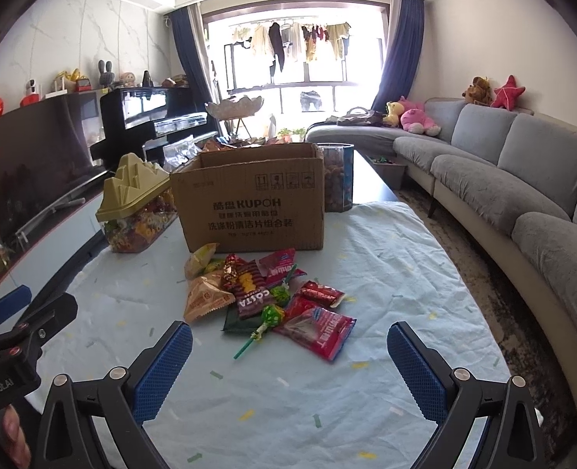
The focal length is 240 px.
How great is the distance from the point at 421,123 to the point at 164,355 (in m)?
2.477

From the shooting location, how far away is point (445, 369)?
0.200 feet

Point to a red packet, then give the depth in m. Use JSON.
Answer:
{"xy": [321, 331], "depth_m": 0.228}

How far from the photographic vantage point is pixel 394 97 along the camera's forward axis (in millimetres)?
2240

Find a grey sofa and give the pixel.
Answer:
(519, 178)

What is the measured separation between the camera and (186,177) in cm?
31.9

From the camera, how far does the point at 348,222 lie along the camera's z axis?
0.453 m

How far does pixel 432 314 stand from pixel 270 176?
275 millimetres

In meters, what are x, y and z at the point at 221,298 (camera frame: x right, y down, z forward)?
(-0.079, 0.075, 0.268)

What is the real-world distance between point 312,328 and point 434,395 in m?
0.184

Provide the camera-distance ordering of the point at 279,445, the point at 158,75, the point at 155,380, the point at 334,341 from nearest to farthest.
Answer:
the point at 155,380 < the point at 279,445 < the point at 334,341 < the point at 158,75

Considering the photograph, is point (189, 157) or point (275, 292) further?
point (189, 157)

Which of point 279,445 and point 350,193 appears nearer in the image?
point 279,445

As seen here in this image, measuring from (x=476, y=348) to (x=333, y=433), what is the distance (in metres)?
0.186

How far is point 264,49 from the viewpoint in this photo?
102.42 inches

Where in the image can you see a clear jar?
(338,178)

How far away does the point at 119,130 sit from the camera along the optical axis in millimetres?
1391

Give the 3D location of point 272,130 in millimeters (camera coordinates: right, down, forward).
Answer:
(-64, -410, 881)

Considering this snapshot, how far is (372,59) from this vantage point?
2680mm

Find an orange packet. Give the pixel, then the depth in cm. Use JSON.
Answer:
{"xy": [203, 299], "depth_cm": 26.3}

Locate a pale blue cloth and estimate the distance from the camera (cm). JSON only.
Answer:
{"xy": [383, 278], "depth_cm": 30.8}

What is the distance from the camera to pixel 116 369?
0.190ft

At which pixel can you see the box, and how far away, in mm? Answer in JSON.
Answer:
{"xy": [251, 205], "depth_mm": 341}
